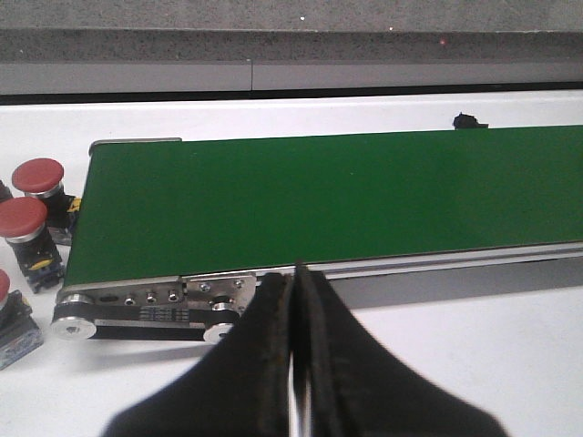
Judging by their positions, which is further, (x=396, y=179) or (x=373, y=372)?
(x=396, y=179)

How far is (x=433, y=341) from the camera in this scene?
36.7cm

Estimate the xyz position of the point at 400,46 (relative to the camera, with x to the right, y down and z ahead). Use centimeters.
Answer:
(13.7, -19.2, 56.8)

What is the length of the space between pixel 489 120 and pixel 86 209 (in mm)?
504

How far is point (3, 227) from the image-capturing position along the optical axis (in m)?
0.32

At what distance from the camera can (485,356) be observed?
0.36m

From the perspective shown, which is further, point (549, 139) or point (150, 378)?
point (549, 139)

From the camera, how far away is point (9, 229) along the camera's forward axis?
32.1cm

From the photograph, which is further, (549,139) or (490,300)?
(549,139)

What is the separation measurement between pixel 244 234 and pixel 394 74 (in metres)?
0.37

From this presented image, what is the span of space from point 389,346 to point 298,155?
0.18m

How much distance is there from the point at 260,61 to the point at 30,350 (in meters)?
0.39

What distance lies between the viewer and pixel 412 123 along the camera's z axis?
0.58 m

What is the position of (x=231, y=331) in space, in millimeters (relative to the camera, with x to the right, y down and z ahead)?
(-12, 26, 87)

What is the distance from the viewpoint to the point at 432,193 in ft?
1.28

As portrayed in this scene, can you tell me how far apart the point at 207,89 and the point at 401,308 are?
365 millimetres

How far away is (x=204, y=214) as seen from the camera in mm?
354

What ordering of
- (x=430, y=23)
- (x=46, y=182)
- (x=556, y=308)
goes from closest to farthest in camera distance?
1. (x=46, y=182)
2. (x=556, y=308)
3. (x=430, y=23)

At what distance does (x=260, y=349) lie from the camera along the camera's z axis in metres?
0.08

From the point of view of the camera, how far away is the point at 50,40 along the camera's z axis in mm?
494

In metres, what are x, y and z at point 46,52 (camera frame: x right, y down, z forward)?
(-0.274, -0.163, 0.503)

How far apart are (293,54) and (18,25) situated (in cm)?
30.4

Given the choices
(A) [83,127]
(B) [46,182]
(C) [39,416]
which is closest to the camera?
(C) [39,416]
